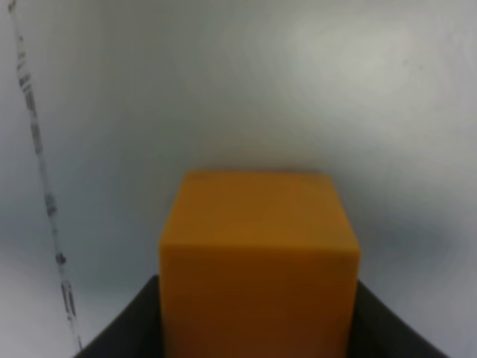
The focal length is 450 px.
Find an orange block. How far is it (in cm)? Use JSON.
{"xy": [258, 261], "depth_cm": 8.9}
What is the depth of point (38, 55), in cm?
11.7
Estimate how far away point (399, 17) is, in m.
0.113
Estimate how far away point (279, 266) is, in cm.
9.0
